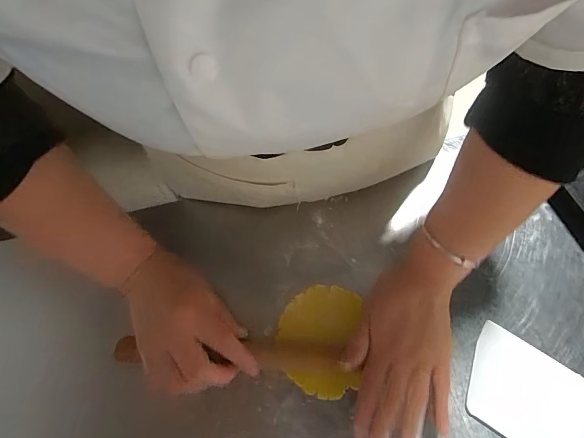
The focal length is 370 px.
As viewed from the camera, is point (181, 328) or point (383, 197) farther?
point (383, 197)

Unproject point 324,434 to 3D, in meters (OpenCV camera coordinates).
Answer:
(0.033, 0.205, 0.352)

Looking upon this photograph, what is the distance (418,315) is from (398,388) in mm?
68

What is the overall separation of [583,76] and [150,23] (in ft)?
0.892

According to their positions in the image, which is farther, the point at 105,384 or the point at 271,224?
the point at 105,384

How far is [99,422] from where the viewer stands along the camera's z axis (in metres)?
0.681

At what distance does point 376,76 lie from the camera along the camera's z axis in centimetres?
18.2

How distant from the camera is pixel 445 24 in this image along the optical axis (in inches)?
6.44

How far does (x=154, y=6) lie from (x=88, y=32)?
0.108 ft

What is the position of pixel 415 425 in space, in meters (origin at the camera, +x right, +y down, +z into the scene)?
(0.109, 0.180, 0.316)

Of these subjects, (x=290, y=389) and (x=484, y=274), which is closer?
(x=290, y=389)

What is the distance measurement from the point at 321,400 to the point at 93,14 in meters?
0.354

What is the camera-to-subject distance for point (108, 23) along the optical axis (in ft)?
0.505

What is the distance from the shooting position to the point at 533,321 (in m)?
0.387

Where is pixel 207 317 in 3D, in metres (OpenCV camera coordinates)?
(-0.076, 0.091, 0.348)

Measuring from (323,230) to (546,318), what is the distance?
0.266 metres

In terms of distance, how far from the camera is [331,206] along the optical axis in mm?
457

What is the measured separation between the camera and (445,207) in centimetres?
34.0

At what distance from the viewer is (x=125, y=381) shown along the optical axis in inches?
28.70

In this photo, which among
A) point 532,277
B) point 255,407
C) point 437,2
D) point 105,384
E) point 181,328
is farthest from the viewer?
point 105,384

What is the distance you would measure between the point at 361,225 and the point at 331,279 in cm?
8.0

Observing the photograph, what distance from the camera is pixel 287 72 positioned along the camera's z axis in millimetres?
174

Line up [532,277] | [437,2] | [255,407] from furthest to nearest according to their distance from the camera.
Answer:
[532,277]
[255,407]
[437,2]
